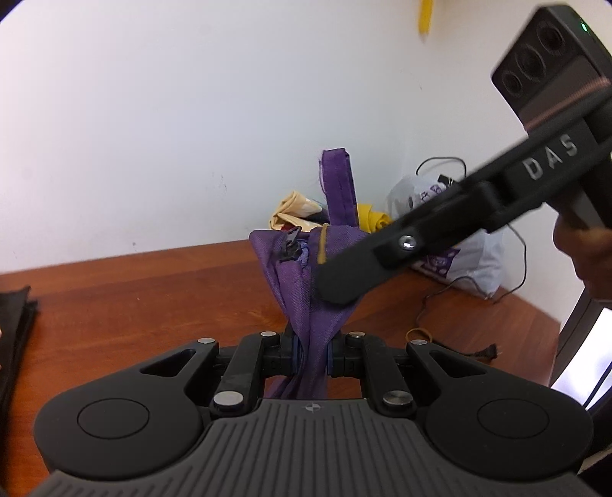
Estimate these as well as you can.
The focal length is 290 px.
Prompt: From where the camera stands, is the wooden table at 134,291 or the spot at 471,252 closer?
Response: The wooden table at 134,291

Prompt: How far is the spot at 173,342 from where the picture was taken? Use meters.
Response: ~0.321 m

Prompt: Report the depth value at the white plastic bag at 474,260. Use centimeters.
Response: ~54.4 cm

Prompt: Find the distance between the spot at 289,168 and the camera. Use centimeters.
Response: ~65.5 cm

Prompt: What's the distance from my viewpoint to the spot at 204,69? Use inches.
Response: ~17.5 in

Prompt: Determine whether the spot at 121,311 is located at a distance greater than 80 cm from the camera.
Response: No

